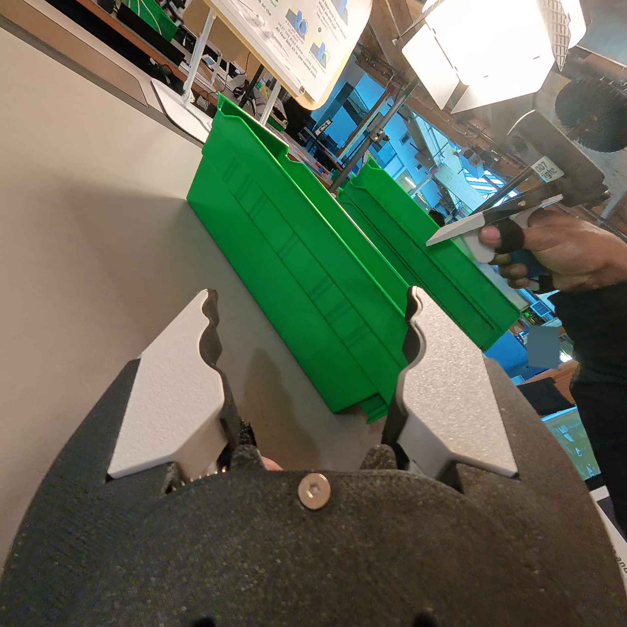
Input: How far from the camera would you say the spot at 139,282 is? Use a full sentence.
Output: From where the picture was taken, the spot at 139,282 is about 17 centimetres away.
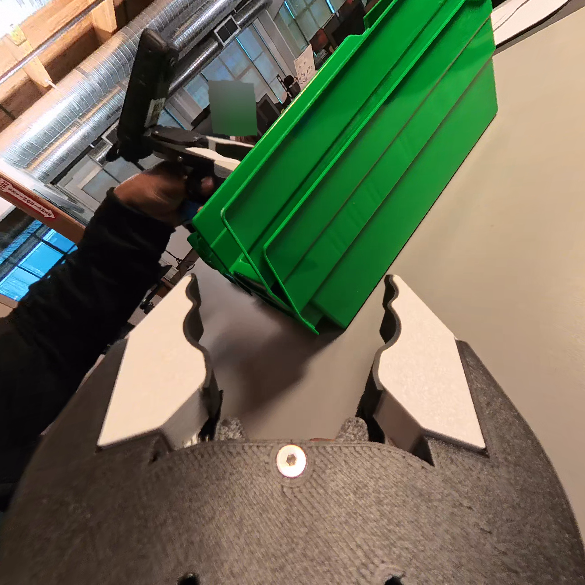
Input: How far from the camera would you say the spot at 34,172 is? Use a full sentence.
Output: From where the picture was taken, the spot at 34,172 is about 374 centimetres away.
